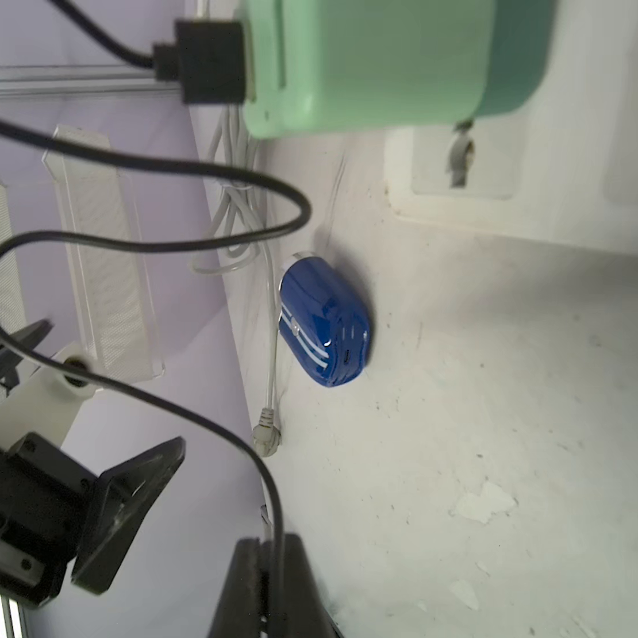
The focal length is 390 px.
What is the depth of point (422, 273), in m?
0.16
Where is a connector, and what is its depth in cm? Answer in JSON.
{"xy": [266, 434], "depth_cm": 42.6}
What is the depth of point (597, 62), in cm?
6.2
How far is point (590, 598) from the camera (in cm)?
11.1
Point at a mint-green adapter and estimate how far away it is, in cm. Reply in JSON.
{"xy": [347, 63], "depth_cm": 6.1}
